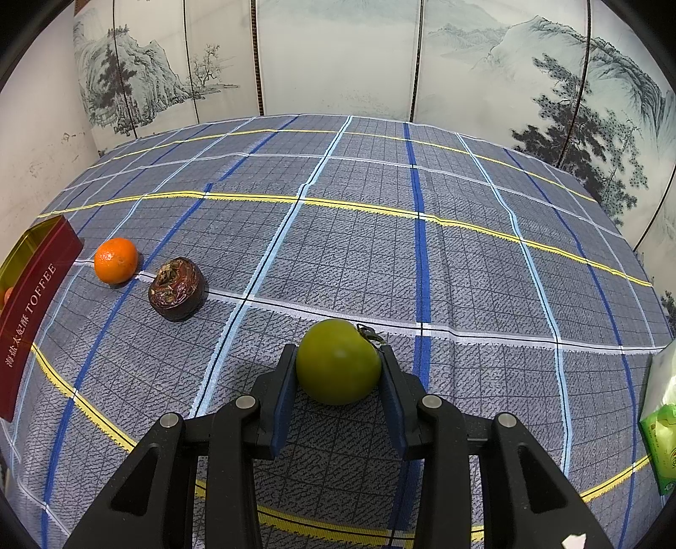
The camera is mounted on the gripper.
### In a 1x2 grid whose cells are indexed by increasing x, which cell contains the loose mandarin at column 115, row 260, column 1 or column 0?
column 0

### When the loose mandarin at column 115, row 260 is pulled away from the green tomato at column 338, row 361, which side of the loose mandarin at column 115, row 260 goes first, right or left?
left

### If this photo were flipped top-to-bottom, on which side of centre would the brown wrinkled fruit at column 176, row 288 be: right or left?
left

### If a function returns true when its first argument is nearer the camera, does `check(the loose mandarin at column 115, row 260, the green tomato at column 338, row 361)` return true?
no

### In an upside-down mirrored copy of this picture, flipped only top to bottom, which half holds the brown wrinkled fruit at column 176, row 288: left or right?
left

